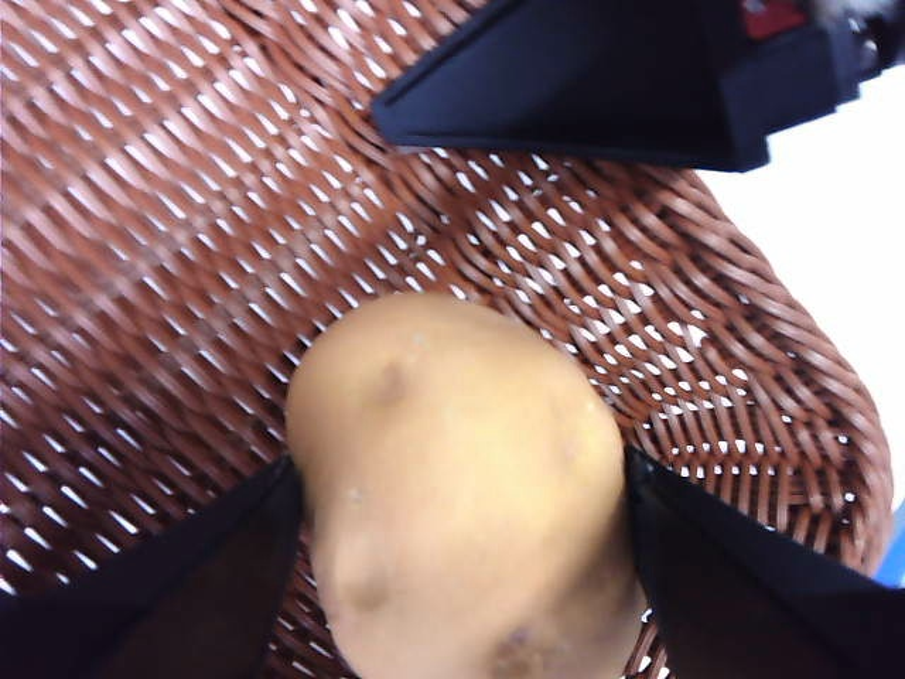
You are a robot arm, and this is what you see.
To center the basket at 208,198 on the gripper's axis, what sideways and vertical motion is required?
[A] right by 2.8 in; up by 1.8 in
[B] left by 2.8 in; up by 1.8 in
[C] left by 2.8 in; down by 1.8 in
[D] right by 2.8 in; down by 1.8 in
B
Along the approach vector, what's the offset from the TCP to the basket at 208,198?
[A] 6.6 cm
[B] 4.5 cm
A
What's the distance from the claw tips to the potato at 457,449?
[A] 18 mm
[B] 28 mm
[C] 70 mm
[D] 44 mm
B
